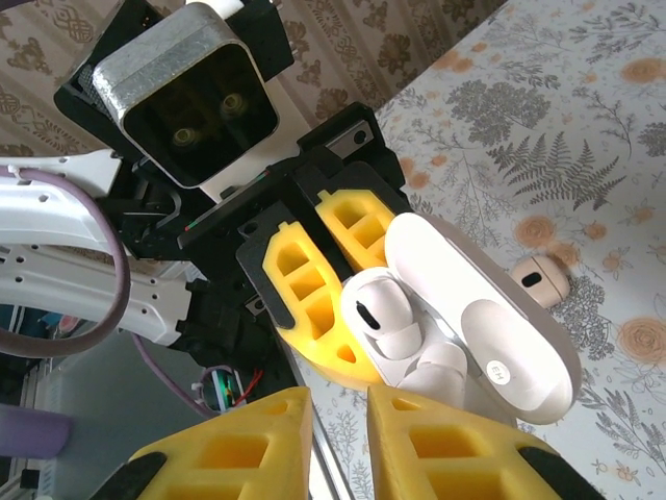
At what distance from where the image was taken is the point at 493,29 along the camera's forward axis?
0.64m

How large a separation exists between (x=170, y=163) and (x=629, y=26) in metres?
0.63

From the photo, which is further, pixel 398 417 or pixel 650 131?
pixel 650 131

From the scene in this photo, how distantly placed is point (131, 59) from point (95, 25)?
547mm

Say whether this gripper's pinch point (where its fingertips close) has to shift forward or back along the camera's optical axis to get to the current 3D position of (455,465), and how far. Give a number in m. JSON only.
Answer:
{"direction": "back", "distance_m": 0.034}

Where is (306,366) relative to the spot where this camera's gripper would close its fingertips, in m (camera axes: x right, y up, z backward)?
(-0.039, -0.112, -0.421)

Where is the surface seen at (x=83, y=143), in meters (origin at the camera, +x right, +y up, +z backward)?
(-0.380, 0.160, -0.605)

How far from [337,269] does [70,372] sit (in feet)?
2.79

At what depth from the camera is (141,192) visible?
0.27m

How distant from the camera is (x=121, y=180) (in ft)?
0.88

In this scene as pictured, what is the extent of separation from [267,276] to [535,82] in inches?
21.84

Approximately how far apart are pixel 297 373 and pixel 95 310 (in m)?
0.24

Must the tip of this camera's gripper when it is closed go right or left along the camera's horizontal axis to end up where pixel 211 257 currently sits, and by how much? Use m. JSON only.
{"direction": "left", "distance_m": 0.050}

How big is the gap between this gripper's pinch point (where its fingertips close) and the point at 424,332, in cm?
2.9

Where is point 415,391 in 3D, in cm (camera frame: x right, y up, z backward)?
(1.7, -3.1, -8.9)

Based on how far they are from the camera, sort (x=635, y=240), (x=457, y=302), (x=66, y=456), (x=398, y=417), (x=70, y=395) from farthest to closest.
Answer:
1. (x=70, y=395)
2. (x=66, y=456)
3. (x=635, y=240)
4. (x=457, y=302)
5. (x=398, y=417)

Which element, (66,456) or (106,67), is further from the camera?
(66,456)

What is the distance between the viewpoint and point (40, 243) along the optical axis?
28.8 centimetres

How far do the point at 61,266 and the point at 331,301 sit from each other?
1.155ft

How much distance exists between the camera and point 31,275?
35.9cm

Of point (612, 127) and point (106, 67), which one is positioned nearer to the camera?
point (106, 67)

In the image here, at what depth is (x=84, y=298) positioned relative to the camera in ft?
1.26

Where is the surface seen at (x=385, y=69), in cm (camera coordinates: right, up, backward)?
(8.9, 32.4, -72.8)

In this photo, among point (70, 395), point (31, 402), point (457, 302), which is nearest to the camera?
point (457, 302)

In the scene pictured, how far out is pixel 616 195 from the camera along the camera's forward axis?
420 millimetres

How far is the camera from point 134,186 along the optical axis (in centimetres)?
26.8

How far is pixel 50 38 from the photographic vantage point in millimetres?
515
